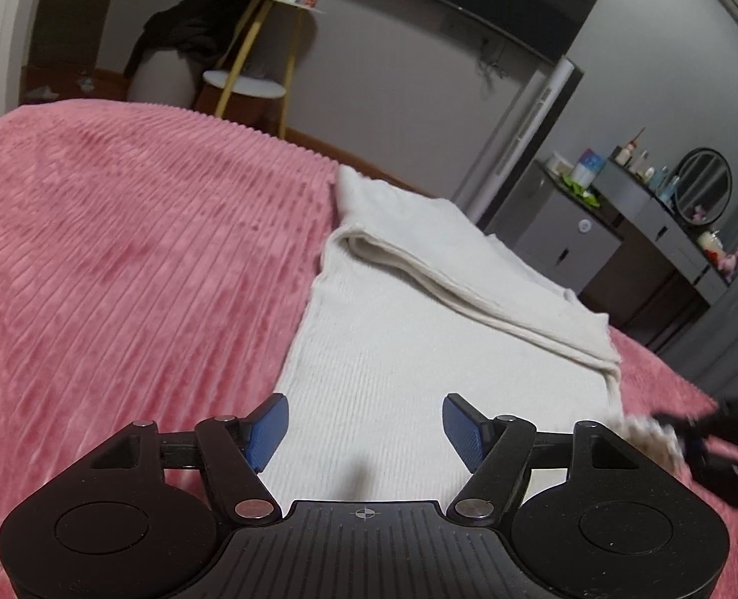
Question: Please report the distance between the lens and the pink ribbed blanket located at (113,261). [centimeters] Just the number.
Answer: 23.2

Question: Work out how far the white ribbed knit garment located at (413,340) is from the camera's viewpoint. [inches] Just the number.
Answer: 11.9

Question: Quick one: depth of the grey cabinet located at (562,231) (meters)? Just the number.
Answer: 1.307

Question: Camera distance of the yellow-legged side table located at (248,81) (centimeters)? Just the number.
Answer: 139.2

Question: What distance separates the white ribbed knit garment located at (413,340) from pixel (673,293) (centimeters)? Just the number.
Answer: 216.5

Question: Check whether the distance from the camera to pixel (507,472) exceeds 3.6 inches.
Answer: No.

